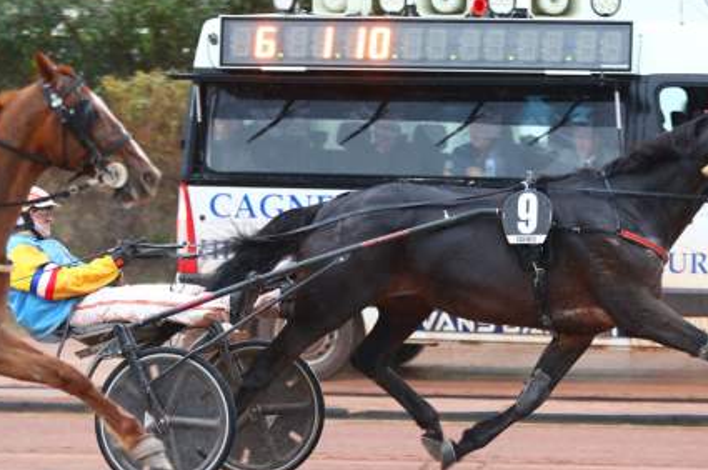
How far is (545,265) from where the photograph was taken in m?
15.2

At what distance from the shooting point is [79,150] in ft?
41.8

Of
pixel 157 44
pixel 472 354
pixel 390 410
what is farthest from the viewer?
pixel 157 44

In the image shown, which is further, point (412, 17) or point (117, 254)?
point (412, 17)

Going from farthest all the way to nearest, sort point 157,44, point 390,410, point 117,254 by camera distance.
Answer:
point 157,44 > point 390,410 > point 117,254

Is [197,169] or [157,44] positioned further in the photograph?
[157,44]

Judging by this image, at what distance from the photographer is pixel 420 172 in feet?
71.2

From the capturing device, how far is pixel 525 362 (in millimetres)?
25116

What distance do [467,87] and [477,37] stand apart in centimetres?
37

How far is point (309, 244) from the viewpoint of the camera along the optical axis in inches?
611

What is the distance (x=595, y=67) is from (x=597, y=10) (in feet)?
1.72

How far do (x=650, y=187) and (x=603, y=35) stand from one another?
5790 mm

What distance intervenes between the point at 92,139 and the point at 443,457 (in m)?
3.34

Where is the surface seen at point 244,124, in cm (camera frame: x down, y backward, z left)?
(-80, -2197, 79)

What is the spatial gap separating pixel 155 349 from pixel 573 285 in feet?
6.95

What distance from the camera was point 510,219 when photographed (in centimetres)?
1500

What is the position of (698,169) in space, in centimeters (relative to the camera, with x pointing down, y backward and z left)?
(-34, -1555, -176)

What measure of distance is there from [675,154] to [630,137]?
5772 mm

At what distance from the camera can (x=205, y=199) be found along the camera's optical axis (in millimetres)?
21920

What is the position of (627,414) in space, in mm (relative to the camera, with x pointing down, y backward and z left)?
(1156, -19634, -1764)

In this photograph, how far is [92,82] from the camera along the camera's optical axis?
30.6 m

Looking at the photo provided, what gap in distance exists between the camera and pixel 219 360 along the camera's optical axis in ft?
51.6

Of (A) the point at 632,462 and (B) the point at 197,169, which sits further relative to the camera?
(B) the point at 197,169
